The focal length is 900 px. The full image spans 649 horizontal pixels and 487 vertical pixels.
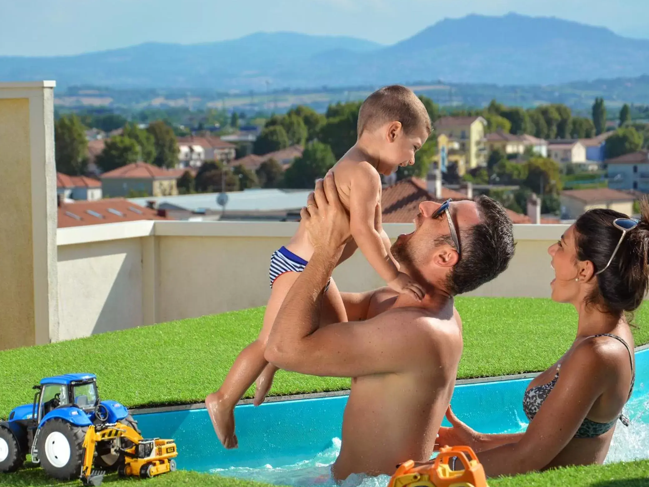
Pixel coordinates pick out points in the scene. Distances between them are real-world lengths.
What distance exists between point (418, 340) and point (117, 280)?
22.5 ft

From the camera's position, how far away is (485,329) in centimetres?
700

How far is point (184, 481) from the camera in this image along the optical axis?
123 inches

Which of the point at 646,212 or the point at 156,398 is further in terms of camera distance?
the point at 156,398

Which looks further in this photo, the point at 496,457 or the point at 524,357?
the point at 524,357

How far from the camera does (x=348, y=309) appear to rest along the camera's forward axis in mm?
3618

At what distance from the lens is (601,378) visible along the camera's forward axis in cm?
296

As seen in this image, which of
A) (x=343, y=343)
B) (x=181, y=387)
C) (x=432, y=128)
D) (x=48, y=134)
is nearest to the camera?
(x=343, y=343)

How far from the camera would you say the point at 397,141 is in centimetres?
369

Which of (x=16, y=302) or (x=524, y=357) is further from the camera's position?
(x=16, y=302)

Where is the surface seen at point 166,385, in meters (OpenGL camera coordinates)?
(-0.90, -0.81, -5.13)

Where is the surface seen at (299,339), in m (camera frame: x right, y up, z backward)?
(-0.08, -0.31, -2.91)

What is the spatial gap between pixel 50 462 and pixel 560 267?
6.16 ft

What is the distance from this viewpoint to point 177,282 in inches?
386

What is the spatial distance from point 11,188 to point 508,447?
5884 millimetres

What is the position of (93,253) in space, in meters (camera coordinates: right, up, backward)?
(-2.30, -0.09, -8.98)

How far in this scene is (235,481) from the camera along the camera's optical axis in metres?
3.12

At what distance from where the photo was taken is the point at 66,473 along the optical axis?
305 cm

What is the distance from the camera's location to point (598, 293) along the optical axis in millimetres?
3088

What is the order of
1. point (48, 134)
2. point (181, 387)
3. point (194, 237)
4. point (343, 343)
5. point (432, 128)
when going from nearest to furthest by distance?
1. point (343, 343)
2. point (432, 128)
3. point (181, 387)
4. point (48, 134)
5. point (194, 237)

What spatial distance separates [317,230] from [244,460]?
2.15 metres

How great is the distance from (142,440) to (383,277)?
40.5 inches

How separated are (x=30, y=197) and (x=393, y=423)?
545 cm
